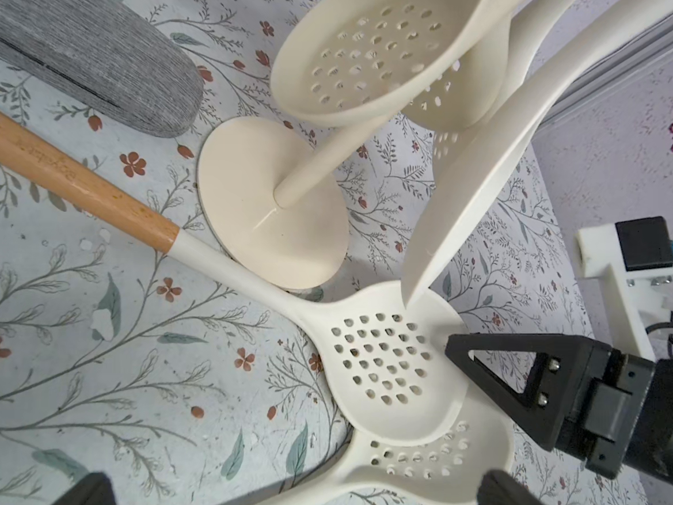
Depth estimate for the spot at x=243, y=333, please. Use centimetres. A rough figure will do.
24 cm
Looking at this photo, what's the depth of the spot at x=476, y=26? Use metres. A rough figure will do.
0.17 m
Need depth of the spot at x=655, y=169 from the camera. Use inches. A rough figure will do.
27 in
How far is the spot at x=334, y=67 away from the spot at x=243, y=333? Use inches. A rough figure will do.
6 in
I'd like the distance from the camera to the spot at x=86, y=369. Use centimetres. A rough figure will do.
18 cm
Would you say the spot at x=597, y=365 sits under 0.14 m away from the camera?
no
